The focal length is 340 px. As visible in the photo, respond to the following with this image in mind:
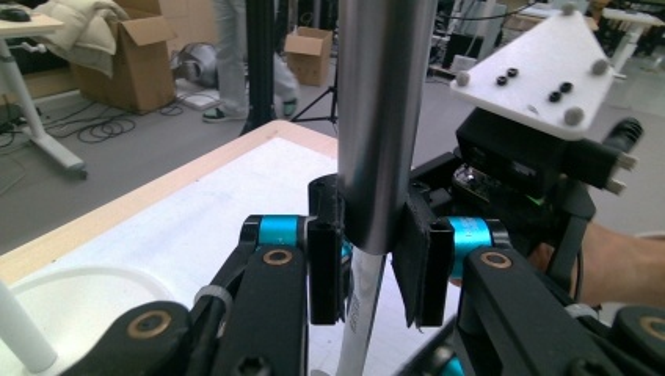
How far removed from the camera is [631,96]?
129.16 inches

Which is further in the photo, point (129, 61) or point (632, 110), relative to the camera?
point (632, 110)

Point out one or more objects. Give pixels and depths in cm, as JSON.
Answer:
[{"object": "steel tube", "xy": [380, 118], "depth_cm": 7.1}]

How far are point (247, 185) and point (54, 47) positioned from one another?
1729 millimetres

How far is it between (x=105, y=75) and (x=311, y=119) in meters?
1.197

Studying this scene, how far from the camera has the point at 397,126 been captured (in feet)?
0.236

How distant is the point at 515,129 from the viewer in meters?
0.136

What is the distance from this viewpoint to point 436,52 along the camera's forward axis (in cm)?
346.9

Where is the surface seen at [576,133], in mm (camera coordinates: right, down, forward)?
(81, -17, 112)

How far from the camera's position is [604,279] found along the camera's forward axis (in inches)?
7.36

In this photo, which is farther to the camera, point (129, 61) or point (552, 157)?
point (129, 61)

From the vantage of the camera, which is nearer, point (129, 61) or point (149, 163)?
point (149, 163)

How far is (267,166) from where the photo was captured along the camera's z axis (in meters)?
0.573

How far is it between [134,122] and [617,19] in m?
4.830

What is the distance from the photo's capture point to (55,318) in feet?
1.012

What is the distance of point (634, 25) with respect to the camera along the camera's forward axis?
12.045 feet

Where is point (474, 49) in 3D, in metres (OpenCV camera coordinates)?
(1.353, -1.296, 3.191)

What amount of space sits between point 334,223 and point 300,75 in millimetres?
2747
